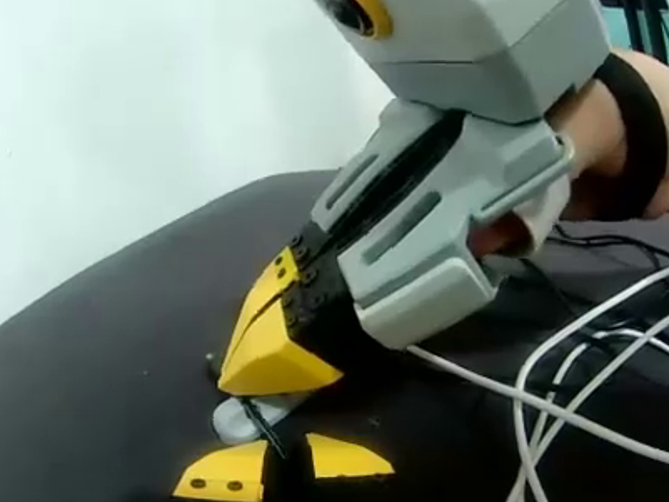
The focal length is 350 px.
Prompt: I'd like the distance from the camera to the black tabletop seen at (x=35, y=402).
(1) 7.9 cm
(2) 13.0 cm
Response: (2) 13.0 cm

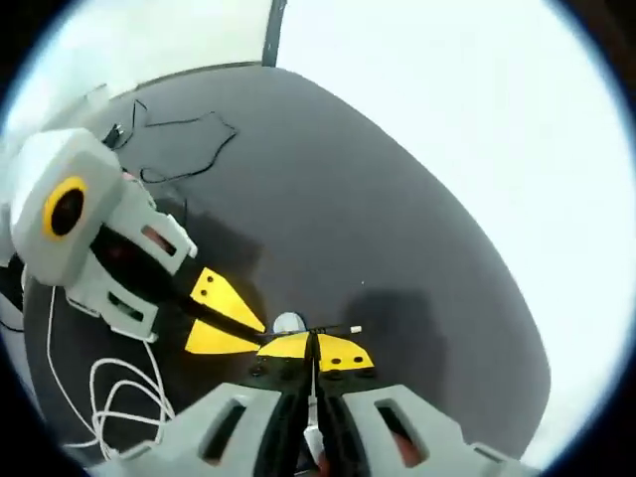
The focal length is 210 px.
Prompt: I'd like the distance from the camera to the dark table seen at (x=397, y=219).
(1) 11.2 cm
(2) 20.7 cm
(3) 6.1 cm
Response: (2) 20.7 cm

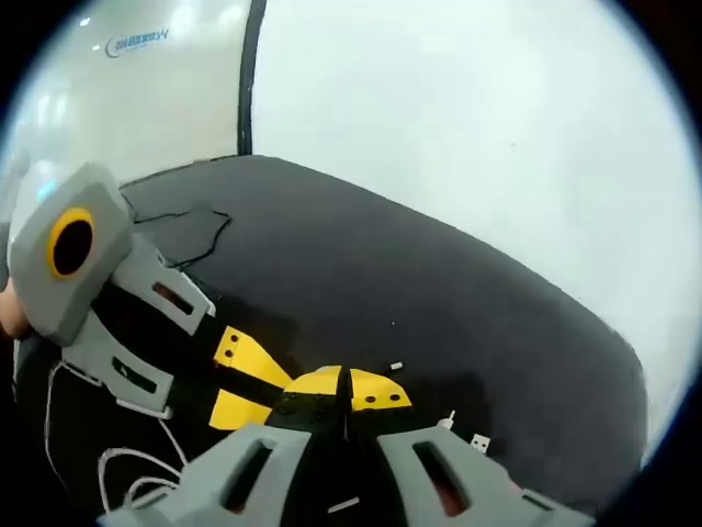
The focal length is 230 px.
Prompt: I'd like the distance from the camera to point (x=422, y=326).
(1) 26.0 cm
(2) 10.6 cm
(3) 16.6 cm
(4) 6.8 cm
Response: (3) 16.6 cm

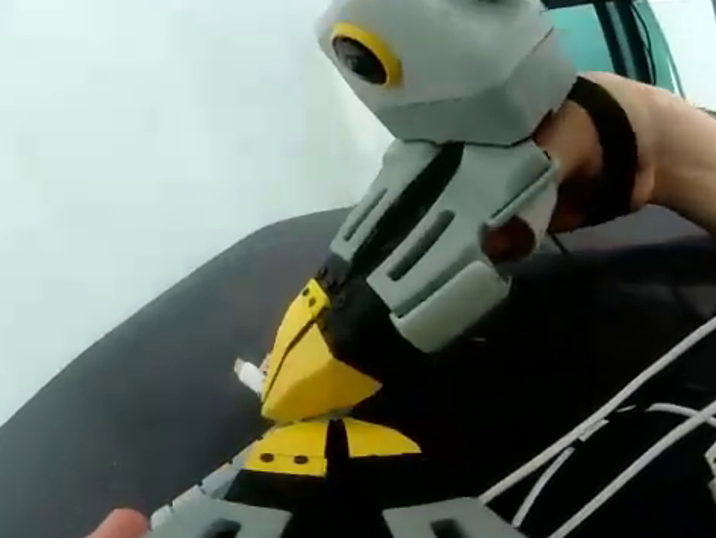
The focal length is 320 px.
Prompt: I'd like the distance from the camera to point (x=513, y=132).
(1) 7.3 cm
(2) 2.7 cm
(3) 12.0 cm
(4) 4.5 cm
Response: (1) 7.3 cm

